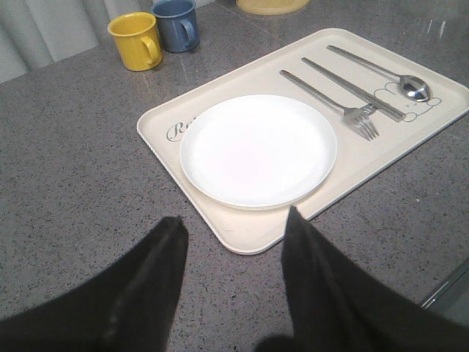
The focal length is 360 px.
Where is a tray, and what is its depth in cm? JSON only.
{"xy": [245, 231], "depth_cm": 36.4}
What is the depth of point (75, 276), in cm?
35.3
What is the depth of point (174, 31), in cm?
59.3
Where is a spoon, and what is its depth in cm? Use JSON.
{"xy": [414, 88], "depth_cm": 47.9}
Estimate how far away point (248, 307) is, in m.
0.32
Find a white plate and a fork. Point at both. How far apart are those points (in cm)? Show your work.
White plate: pixel (256, 152), depth ≈ 43.3 cm
Fork: pixel (355, 116), depth ≈ 45.2 cm
Difference across the image ≈ 13.3 cm
Depth difference = 45.2 − 43.3 = 1.9 cm
Total distance = √(difference across the image² + depth difference²) = √(13.3² + 1.9²) = 13.4 cm
